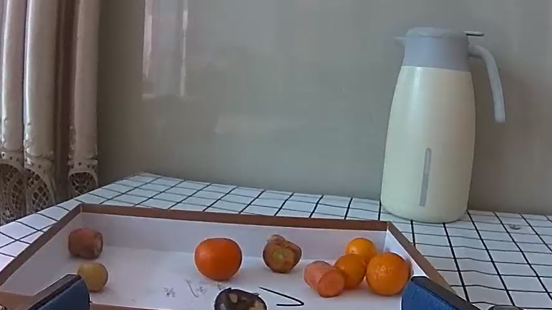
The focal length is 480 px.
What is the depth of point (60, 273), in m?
0.405
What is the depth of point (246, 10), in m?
0.781
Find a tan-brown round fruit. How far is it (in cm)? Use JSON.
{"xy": [82, 241], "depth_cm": 43.9}
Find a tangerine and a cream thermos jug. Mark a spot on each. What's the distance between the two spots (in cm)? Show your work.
Tangerine: at (217, 255), depth ≈ 41.4 cm
Cream thermos jug: at (430, 134), depth ≈ 60.9 cm
Gap across the image ≈ 29.7 cm
Depth gap = 60.9 - 41.4 = 19.5 cm
Straight-line distance = √(gap across the image² + depth gap²) = √(29.7² + 19.5²) = 35.5 cm
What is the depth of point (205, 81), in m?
0.820
